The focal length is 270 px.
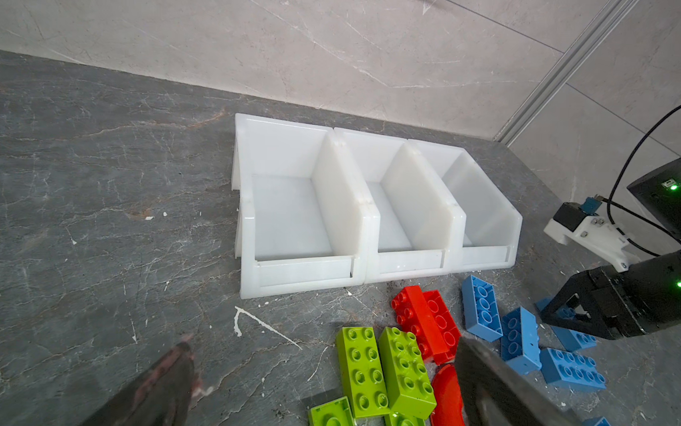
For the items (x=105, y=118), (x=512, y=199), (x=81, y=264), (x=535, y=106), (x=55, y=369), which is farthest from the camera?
(x=535, y=106)

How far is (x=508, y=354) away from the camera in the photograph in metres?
0.310

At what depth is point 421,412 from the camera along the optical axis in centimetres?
21.6

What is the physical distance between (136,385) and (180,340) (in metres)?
0.163

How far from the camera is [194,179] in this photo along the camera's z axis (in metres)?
0.315

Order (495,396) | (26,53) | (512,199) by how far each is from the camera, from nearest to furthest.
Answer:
(495,396) → (26,53) → (512,199)

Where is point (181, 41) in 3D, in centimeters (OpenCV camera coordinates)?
(-25.5, -25.7, 41.4)

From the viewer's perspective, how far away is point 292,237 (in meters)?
0.311

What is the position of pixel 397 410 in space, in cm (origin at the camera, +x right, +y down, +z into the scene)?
(4.4, 14.4, 21.5)

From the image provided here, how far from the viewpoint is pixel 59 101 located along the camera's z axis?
314mm

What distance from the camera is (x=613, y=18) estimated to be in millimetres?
628

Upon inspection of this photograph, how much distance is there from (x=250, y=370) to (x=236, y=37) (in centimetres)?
46.1

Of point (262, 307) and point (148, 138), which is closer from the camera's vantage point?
point (262, 307)

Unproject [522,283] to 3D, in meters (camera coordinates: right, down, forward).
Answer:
(0.270, 0.097, 0.415)

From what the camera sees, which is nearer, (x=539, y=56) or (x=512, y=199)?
(x=512, y=199)

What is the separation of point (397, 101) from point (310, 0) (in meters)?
0.275

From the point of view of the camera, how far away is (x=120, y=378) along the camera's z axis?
0.604 ft

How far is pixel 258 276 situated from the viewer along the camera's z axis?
224 millimetres

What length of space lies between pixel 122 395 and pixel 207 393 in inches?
6.11

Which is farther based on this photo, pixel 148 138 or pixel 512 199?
pixel 512 199

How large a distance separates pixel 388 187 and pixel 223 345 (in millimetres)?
296

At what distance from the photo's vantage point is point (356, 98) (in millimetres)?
584

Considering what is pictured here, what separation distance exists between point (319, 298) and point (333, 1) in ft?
1.464
